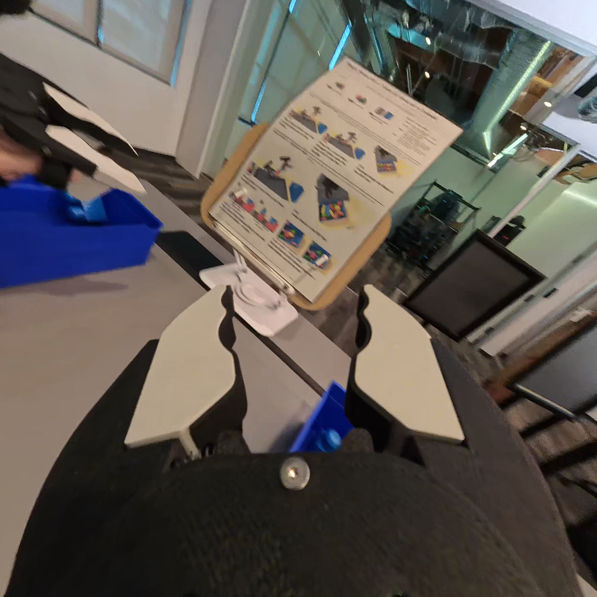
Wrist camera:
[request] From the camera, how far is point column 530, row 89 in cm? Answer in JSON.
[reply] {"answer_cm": 333}
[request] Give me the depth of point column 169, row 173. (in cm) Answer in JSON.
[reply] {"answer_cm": 284}
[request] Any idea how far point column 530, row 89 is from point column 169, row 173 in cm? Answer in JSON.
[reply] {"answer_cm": 478}
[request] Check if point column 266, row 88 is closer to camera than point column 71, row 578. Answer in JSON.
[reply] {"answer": false}
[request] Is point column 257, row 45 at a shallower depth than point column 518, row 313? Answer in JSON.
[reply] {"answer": true}
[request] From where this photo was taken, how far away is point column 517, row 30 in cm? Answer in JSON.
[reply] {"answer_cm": 245}
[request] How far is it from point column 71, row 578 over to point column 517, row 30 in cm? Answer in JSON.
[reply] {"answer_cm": 421}
